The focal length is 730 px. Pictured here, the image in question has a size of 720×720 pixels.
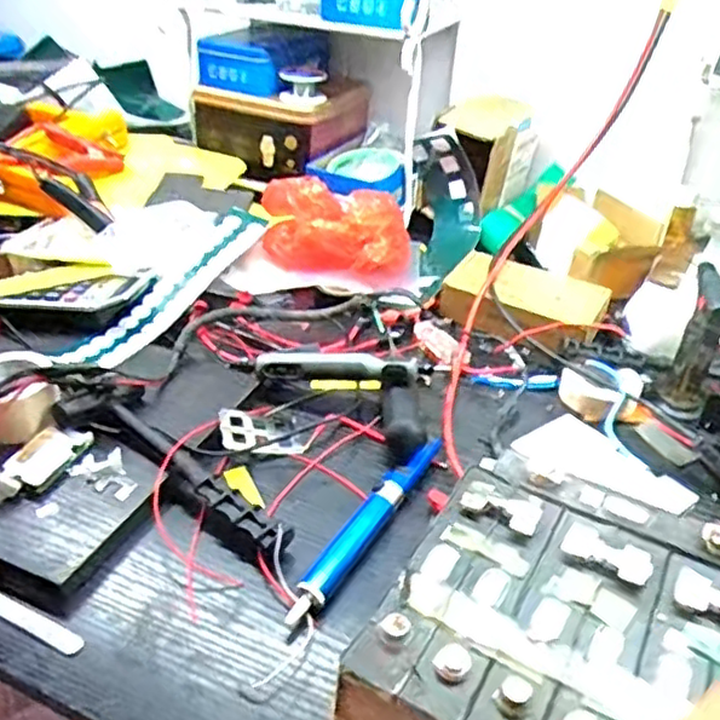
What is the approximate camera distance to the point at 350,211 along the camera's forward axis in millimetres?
752

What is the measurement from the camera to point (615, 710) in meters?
0.302

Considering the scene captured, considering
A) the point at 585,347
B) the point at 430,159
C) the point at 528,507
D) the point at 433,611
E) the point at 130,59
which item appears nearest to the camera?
the point at 433,611

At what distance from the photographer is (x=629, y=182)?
86.1 cm

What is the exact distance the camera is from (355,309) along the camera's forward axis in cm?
69.0

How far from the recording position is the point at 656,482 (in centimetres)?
53.8

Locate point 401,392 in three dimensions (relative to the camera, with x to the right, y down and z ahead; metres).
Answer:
(0.033, 0.026, 0.584)

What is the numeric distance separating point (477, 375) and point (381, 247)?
0.165m

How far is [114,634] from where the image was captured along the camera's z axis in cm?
42.9

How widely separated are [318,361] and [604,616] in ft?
1.049

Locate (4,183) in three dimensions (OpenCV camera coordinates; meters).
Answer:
(-0.368, -0.183, 0.752)

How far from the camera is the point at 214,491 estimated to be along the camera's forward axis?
503 mm

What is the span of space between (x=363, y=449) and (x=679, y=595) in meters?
0.277

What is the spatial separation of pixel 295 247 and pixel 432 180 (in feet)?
0.739

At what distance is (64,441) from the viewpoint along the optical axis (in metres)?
0.525

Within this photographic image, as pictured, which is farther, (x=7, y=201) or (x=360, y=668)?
(x=7, y=201)

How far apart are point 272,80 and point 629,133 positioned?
42.7 centimetres

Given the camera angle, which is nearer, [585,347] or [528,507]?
[528,507]

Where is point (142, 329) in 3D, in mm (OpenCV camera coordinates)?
(-199, -28, 663)

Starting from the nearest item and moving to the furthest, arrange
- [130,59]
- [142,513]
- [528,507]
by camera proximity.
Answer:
[528,507]
[142,513]
[130,59]

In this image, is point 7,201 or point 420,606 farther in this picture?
point 7,201

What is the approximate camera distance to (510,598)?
1.128 ft

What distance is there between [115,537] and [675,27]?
77.2 centimetres
